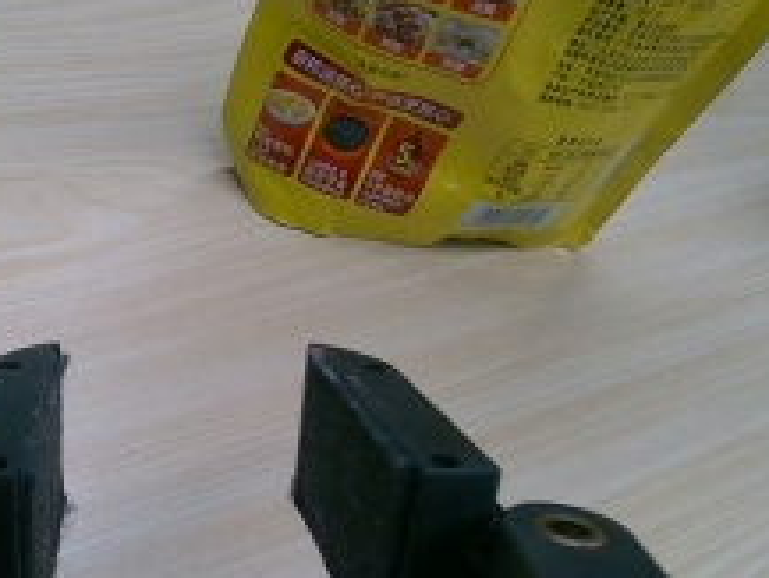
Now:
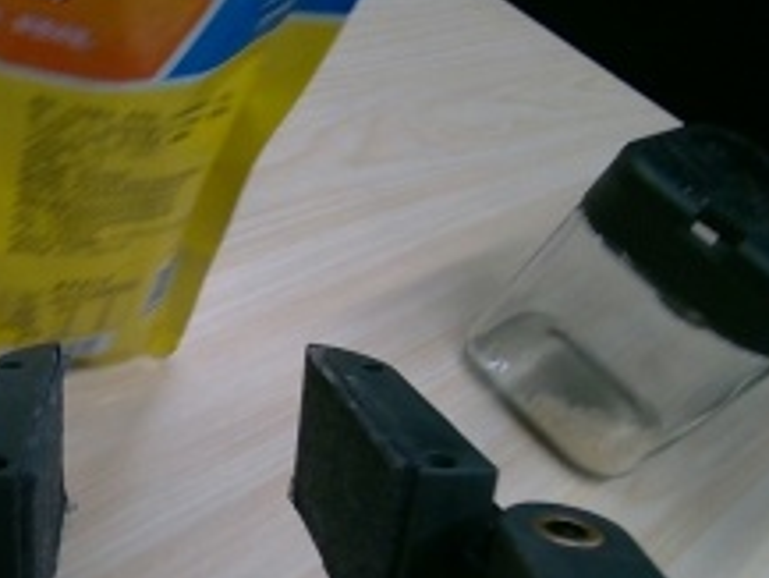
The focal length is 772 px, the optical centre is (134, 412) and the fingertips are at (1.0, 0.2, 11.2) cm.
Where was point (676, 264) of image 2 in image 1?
out of view
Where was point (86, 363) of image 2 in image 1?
[516, 239]
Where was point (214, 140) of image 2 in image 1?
[750, 4]
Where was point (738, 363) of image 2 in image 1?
out of view
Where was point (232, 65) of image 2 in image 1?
out of view
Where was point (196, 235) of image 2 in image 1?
[672, 115]
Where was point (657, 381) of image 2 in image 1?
out of view
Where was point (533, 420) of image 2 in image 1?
out of view
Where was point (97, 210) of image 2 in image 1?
[630, 65]
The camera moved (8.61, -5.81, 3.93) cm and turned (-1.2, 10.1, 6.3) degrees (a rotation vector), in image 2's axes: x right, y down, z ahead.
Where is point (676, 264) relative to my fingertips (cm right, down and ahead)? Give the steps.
Match in image 1: out of view, so can't triangulate
Estimated depth: about 21.1 cm
Right of the camera: about 15.0 cm
Down from the camera: about -4.1 cm
Offset = (right, down, depth) - fingertips = (15.0, -4.1, 21.1) - (1.0, 0.2, 11.2) = (14.0, -4.3, 9.9) cm
Would closing now pinch that exact spot? no
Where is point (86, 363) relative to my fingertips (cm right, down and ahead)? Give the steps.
Match in image 1: (516, 239)
Lens distortion: small
Corrected for the turn = (516, 239) rotated by (1.2, -10.1, -6.3) degrees = (340, 202)
Parallax in x = 340 - 86 = 254 px
Pixels from centre = 340 - 134 = 206 px
Depth = (focal length * move right - pixels from centre * move ahead) / parallax = (772 * 8.61 - 206 * 3.93) / 254 = (6646.92 - 809.58) / 254 = 5837.34 / 254 = 23.0 cm
Right of the camera = (x - centre x) * depth / focal length = (86 - 134) * 23.0 / 772 = -1.4 cm
Down from the camera = (y - centre y) * depth / focal length = (363 - 412) * 23.0 / 772 = -1.5 cm
Offset = (right, down, depth) - fingertips = (-1.4, -1.5, 23.0) - (1.0, 0.2, 11.2) = (-2.4, -1.7, 11.8) cm
Would closing now pinch that exact spot? no
